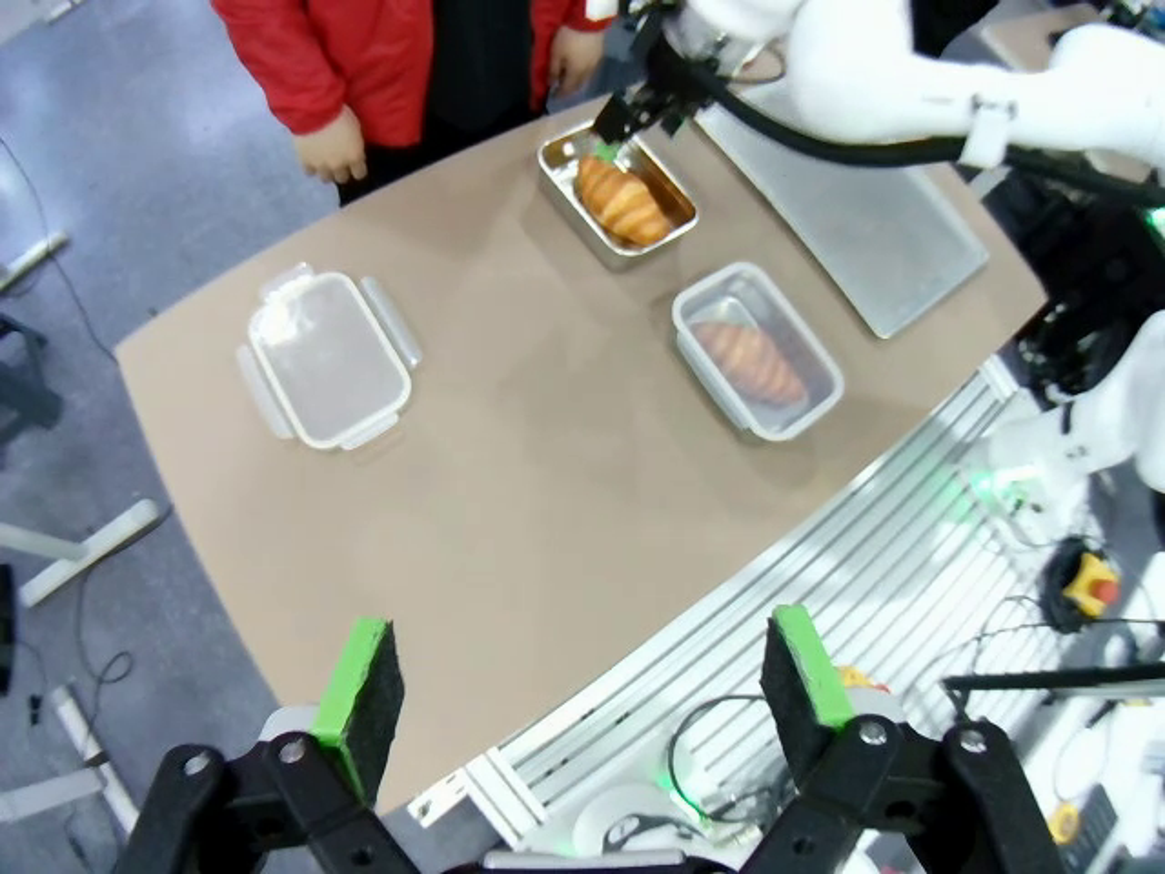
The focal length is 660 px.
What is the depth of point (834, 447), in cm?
72.9
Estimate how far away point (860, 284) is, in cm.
80.0
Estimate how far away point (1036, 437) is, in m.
0.813
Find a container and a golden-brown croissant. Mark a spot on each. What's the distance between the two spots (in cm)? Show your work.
Container: pixel (738, 295), depth ~ 74.1 cm
Golden-brown croissant: pixel (612, 192), depth ~ 72.5 cm
Offset in the image plane ~ 18.8 cm
Depth offset = 74.1 - 72.5 = 1.6 cm
Total distance = sqrt(offset in the image plane**2 + depth offset**2) = sqrt(18.8**2 + 1.6**2) = 18.9 cm
